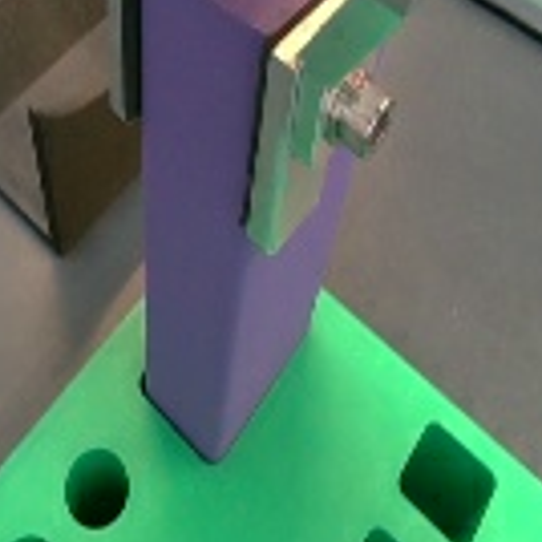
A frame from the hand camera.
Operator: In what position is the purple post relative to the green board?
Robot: The purple post stands upright in an opening in the green board.
Operator: Depth to pixel (535, 159), please.
Robot: About 38.3 cm.
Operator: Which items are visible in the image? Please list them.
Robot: Purple post, green board with holes, metal bracket, bolt-like fitting, grey surface
Operator: pixel (50, 499) or pixel (426, 204) nearer to camera
Robot: Pixel (50, 499).
Operator: How far away from the viewer does the tall purple column seen at (212, 196) sit?
Robot: About 15.1 cm.
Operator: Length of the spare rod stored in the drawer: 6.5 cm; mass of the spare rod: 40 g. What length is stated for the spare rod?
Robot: The stated length of the spare rod is 6.5 cm.
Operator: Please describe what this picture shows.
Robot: A purple rectangular post stands in a bright green board with holes, with a metal bracket and a bolt-like fitting near the upper part of the post and a grey surface behind.
